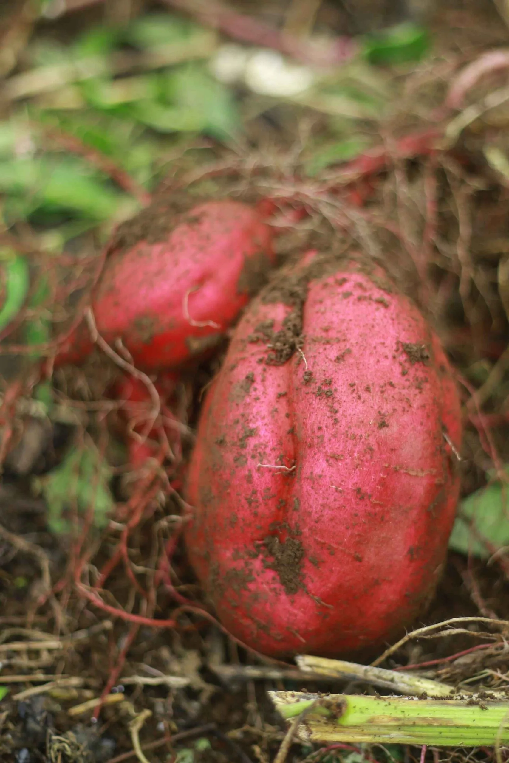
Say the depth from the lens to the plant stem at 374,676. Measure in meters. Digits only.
0.323
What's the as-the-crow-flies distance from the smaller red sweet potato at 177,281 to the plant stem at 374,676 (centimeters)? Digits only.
16.0
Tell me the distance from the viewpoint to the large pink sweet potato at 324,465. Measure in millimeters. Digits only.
315
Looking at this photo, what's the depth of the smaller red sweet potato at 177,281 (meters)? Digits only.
0.360
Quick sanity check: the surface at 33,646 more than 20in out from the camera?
no
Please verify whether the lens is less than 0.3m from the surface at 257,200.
no
